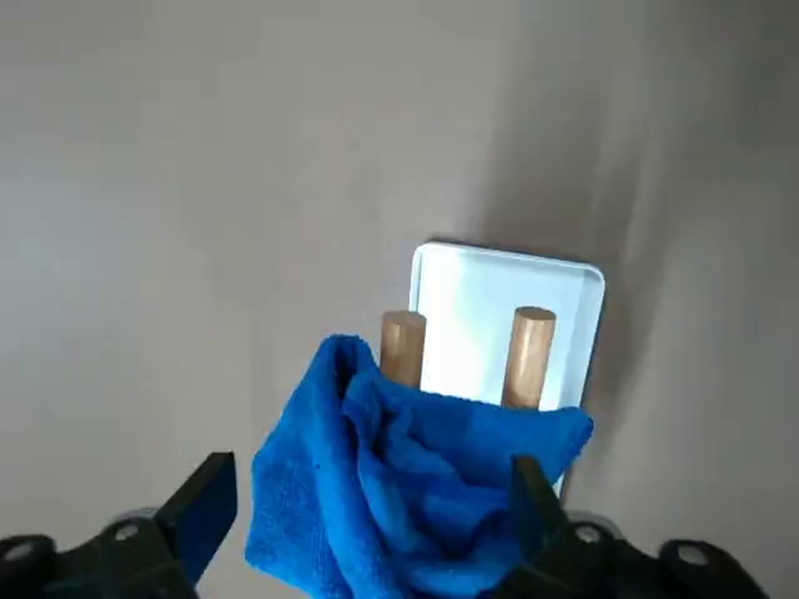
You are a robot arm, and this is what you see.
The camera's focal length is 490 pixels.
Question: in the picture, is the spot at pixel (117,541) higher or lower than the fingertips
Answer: In the picture, the spot at pixel (117,541) appears lower than the fingertips.

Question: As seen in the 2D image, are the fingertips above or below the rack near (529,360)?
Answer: The fingertips appear below the rack near (529,360) in the 2D image.

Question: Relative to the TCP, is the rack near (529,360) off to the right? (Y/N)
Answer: Y

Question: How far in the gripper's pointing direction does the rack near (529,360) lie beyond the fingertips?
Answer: That'd be 0.023 meters.

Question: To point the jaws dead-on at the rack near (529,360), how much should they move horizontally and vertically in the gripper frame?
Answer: Move the gripper 0.054 meters to the right and 0.029 meters up.

